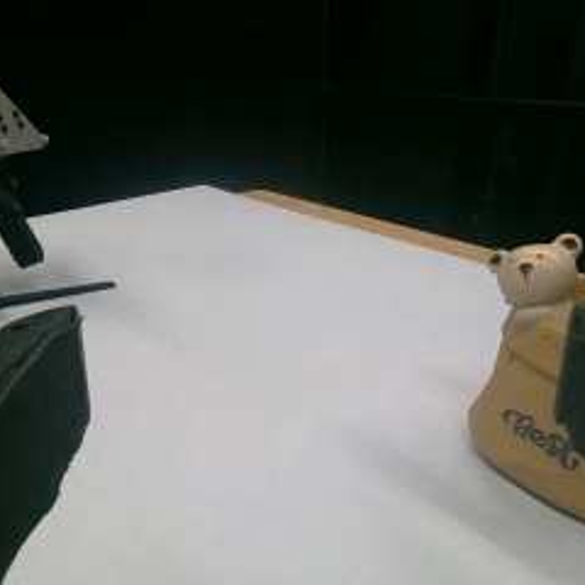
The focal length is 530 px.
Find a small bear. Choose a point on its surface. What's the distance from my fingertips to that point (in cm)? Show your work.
Where the fingertips would meet: at (314, 323), depth ≈ 11.2 cm
Small bear: at (537, 269), depth ≈ 19.7 cm
Forward = object depth − fingertip depth = 19.7 − 11.2 = 8.5 cm
Right of the fingertips ≈ 9.0 cm
Down from the fingertips ≈ -1.5 cm
Distance = √(forward² + right² + down²) = √(8.5² + 9.0² + (-1.5)²) = 12.5 cm
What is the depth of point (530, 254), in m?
0.201
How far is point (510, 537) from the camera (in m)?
0.204
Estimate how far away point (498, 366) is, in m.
0.225
